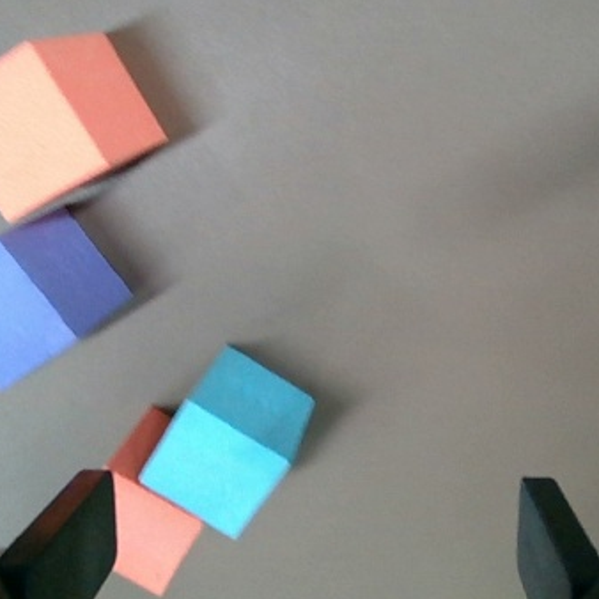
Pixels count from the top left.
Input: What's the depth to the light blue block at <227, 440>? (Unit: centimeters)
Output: ~34 cm
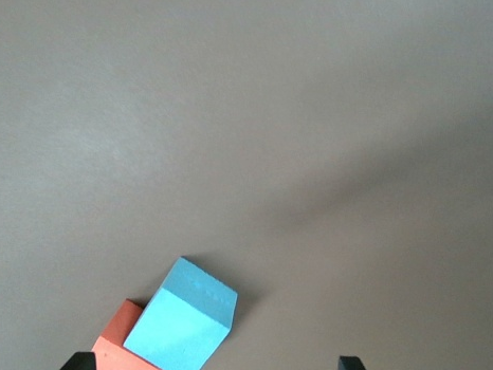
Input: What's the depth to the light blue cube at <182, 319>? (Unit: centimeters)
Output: ~30 cm
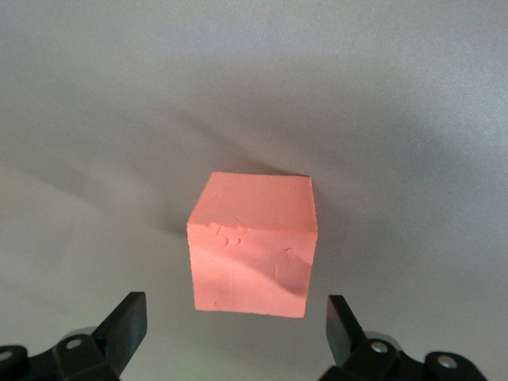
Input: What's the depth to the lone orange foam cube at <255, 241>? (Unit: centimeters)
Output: ~15 cm
